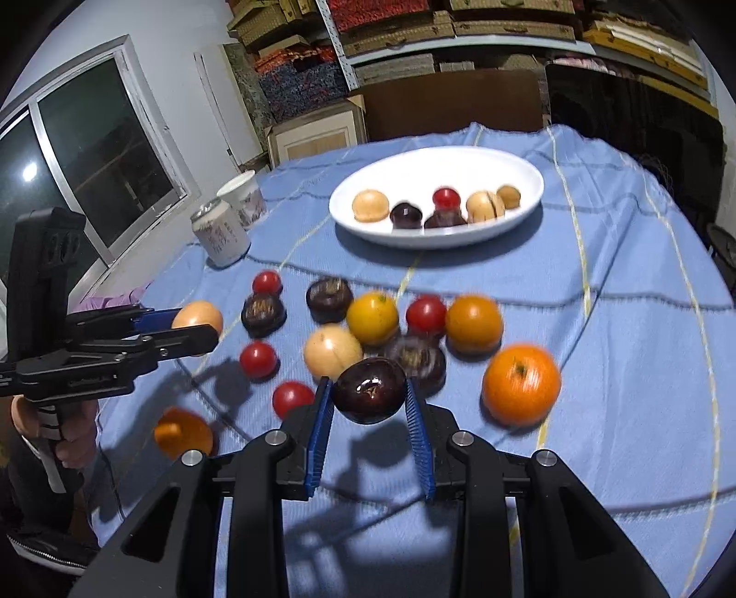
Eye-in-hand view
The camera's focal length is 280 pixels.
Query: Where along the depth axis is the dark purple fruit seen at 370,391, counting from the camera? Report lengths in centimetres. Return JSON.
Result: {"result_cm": 10.6}
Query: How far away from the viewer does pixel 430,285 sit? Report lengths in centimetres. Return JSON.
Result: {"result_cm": 23.5}
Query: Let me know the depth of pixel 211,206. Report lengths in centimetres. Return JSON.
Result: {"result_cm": 32.0}
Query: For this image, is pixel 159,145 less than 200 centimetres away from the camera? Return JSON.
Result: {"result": true}
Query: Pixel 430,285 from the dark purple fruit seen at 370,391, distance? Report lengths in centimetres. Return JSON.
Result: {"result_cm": 14.9}
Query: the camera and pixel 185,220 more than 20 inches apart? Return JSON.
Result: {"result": true}
